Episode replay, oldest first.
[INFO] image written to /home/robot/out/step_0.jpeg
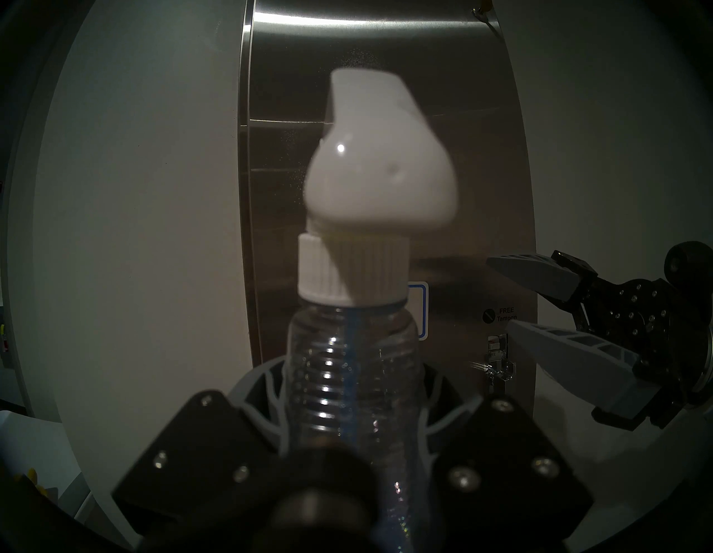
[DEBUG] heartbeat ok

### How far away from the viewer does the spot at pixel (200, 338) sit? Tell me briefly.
About 27.8 cm.

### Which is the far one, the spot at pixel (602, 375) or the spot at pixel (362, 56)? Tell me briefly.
I think the spot at pixel (362, 56).

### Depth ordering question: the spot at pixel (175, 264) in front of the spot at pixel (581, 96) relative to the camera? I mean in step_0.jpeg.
Yes

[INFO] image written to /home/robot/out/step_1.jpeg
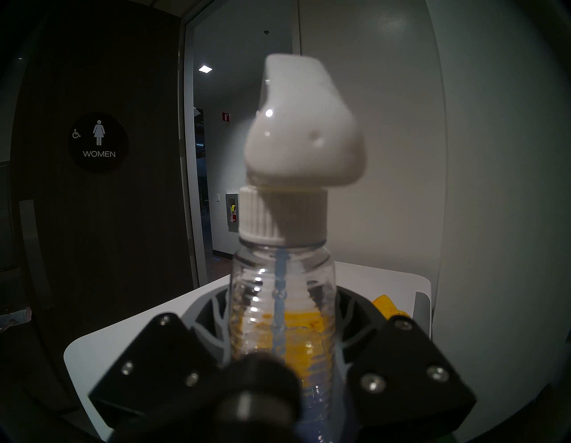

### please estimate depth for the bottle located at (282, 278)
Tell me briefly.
The depth is 7.9 cm.

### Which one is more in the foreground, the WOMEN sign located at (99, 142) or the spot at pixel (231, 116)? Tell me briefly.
The WOMEN sign located at (99, 142) sits closer.

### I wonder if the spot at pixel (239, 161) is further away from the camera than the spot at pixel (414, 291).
Yes

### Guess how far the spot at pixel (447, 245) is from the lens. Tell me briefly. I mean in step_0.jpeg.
About 27.0 cm.

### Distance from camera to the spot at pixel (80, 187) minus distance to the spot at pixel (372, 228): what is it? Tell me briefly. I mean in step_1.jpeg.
It's 19.6 cm farther away.

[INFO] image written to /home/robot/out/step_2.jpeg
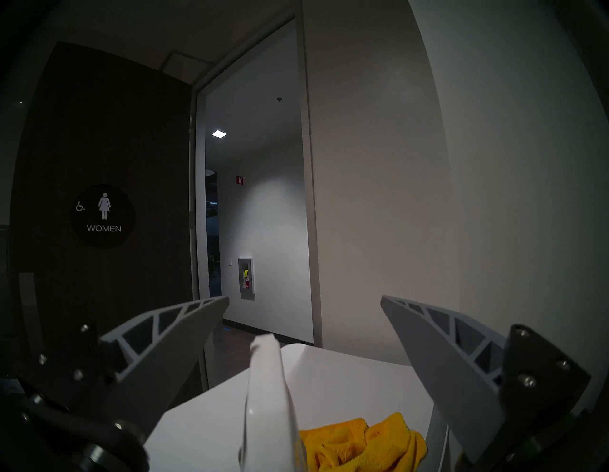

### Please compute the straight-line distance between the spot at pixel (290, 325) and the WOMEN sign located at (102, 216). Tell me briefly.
Estimated: 253.8 cm.

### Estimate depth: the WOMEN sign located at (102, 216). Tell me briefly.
It's 94.7 cm away.

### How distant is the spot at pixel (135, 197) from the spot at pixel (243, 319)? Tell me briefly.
roughly 295.0 cm

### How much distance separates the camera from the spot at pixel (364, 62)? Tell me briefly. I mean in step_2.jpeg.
About 67.4 cm.

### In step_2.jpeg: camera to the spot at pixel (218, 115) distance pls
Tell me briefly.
That's 236.5 cm.

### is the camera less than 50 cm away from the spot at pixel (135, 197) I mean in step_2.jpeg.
No

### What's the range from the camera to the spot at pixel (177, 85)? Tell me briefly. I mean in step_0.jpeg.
Close to 25.9 cm.

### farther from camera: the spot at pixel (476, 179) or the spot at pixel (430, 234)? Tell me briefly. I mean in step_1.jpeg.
The farther one is the spot at pixel (430, 234).

